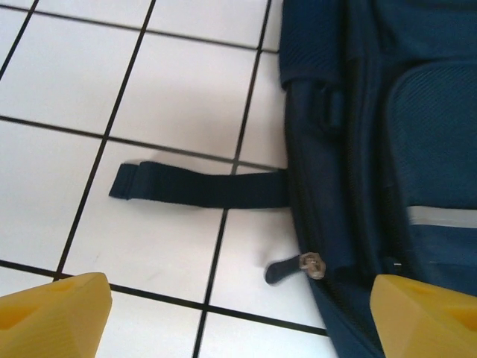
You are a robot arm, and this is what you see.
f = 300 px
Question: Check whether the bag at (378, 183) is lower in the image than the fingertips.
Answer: no

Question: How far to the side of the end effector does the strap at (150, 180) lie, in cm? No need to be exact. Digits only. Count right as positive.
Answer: -6

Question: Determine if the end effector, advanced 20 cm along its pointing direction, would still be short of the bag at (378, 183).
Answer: no

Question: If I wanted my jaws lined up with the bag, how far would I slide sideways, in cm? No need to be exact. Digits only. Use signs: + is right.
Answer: 8

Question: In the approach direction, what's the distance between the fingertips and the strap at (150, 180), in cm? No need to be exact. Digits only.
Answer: 10

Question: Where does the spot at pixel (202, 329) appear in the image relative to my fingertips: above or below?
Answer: below

